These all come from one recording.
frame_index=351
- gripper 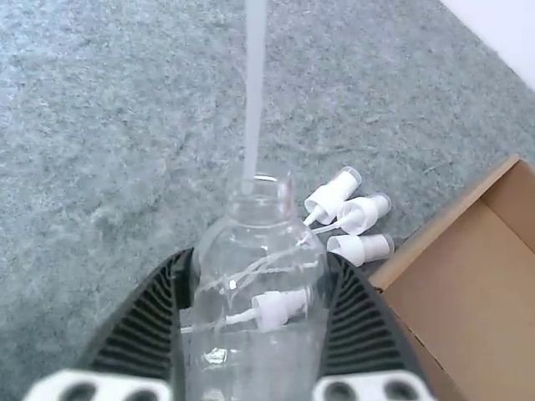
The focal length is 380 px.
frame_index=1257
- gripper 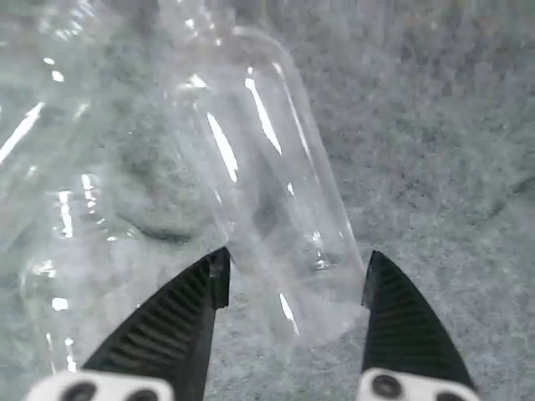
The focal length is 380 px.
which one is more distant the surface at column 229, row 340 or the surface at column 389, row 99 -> surface at column 229, row 340
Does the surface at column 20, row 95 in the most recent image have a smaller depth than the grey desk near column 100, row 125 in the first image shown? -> yes
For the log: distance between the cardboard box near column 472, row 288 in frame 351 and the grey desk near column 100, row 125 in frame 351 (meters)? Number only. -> 0.284
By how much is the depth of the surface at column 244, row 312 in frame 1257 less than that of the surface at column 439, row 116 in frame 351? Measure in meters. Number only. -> 0.162
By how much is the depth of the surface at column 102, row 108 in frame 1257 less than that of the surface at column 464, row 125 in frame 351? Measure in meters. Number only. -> 0.191
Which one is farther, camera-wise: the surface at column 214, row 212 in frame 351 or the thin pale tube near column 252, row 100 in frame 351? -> thin pale tube near column 252, row 100 in frame 351
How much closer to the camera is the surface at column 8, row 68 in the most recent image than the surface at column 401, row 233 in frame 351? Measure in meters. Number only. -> 0.138
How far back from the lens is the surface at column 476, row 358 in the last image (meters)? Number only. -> 0.170
